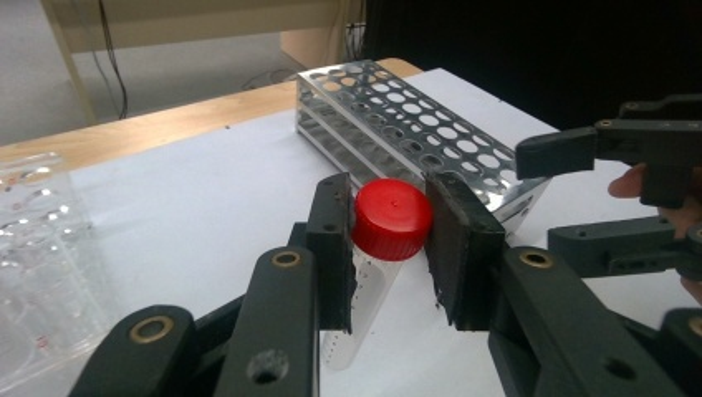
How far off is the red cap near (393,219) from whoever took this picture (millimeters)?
about 97 millimeters

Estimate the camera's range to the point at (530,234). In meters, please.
about 0.351 meters

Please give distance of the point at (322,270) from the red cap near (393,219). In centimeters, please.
about 2.8 centimeters

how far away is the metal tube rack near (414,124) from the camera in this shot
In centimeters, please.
about 33.0 centimeters

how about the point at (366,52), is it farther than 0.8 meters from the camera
yes

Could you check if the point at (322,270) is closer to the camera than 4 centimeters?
no

